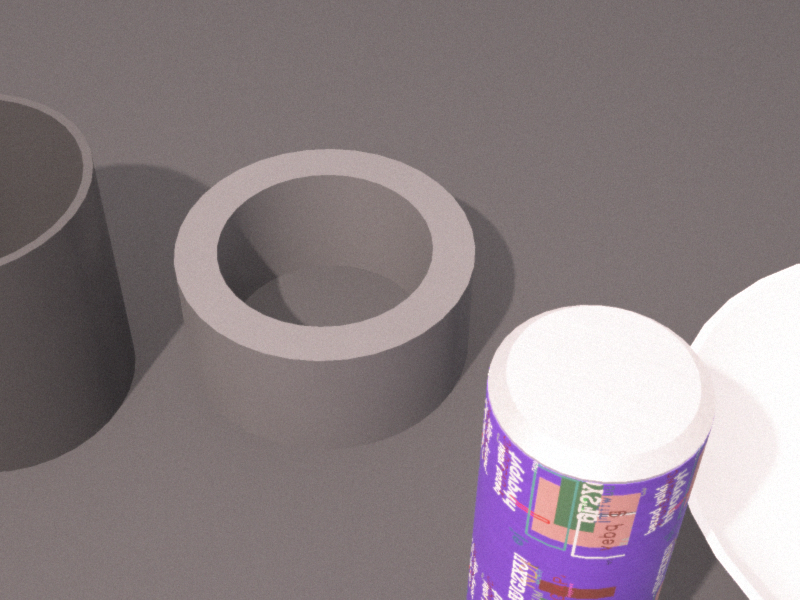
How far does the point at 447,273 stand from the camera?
0.434 meters

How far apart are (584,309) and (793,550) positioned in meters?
0.155

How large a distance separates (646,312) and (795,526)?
10.6 centimetres

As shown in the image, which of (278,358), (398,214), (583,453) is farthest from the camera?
(398,214)

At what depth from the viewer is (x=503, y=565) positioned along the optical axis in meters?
0.320

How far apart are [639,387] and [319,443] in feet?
0.570

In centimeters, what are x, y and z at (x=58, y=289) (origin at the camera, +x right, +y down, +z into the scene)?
(-10.6, -0.3, 39.2)

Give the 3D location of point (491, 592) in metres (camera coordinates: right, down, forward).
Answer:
(0.024, 0.078, 0.334)

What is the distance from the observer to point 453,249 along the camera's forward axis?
17.40 inches

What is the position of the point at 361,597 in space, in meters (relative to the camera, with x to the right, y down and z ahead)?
(-0.012, 0.095, 0.402)

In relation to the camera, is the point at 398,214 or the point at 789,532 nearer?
the point at 789,532

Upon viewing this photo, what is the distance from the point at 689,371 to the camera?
293mm

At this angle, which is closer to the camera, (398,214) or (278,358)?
(278,358)

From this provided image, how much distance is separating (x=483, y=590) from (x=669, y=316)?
0.183 metres

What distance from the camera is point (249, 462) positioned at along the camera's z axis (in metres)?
0.437

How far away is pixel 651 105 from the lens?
0.576m

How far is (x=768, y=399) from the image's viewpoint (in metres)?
0.438

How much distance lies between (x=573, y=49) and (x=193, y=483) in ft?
0.970

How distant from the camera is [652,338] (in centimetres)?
30.0

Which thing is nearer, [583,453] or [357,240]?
[583,453]

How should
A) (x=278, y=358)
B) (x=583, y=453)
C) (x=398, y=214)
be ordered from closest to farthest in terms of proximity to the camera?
(x=583, y=453)
(x=278, y=358)
(x=398, y=214)

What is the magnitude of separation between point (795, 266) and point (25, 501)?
0.911ft

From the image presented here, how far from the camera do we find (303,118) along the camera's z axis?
1.859 feet
